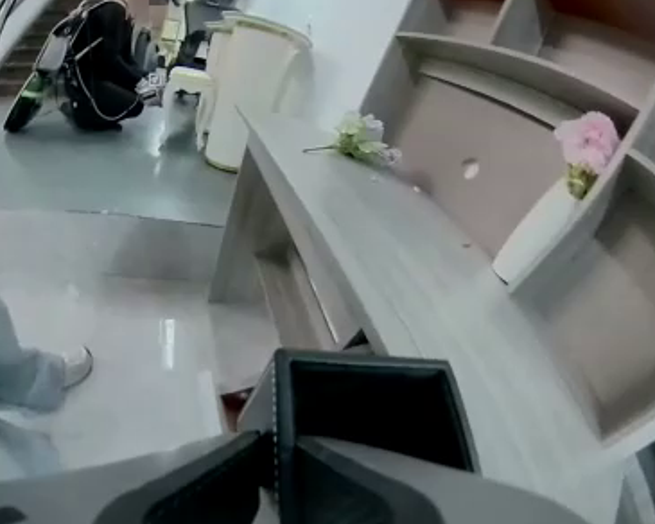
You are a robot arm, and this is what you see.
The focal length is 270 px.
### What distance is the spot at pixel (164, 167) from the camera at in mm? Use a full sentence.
The spot at pixel (164, 167) appears at a camera distance of 1165 mm.

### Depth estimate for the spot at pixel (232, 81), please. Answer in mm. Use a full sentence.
Seen from the camera, the spot at pixel (232, 81) lies at a depth of 1193 mm.

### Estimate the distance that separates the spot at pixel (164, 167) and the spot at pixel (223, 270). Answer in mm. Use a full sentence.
The Euclidean distance from the spot at pixel (164, 167) to the spot at pixel (223, 270) measures 689 mm.

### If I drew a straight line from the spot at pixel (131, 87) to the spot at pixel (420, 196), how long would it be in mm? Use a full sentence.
The Euclidean distance from the spot at pixel (131, 87) to the spot at pixel (420, 196) measures 1847 mm.

